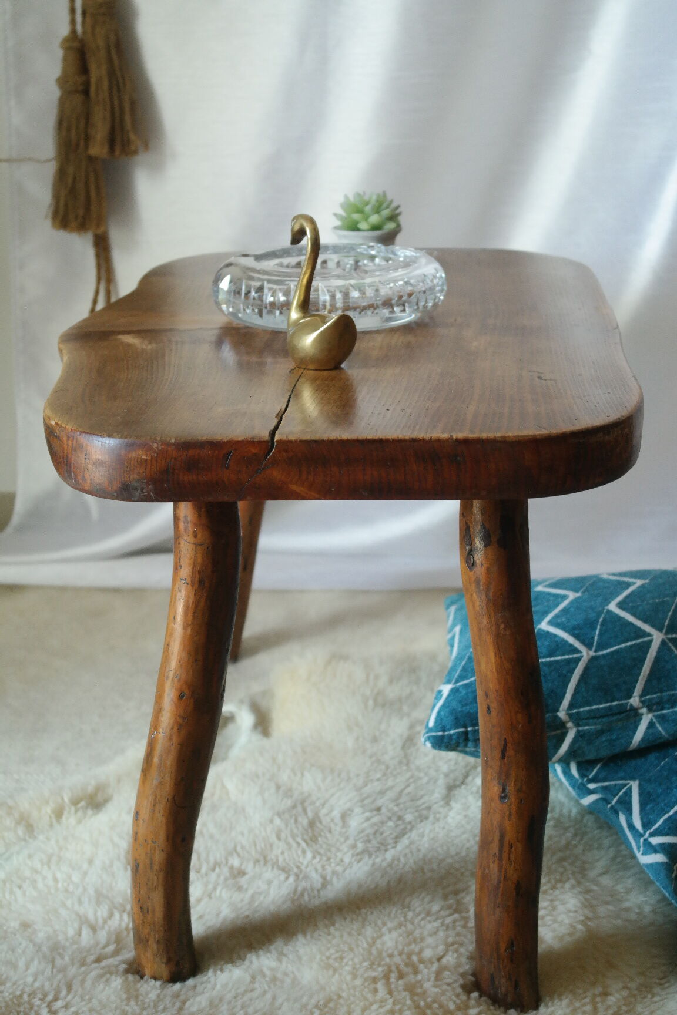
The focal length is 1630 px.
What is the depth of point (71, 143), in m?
1.73
